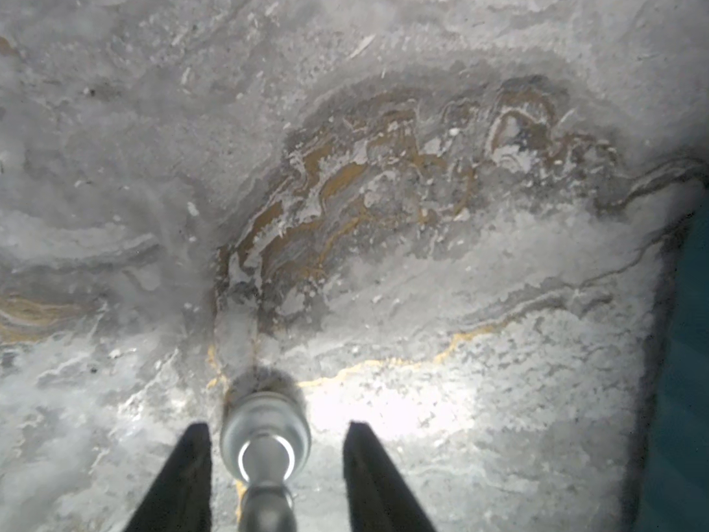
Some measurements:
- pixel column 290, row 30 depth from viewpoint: 104 millimetres
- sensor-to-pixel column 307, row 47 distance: 106 millimetres
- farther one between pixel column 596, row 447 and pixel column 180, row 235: pixel column 596, row 447
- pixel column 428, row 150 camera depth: 120 millimetres
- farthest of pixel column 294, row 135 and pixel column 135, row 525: pixel column 294, row 135
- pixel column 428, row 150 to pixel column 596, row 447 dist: 102 millimetres
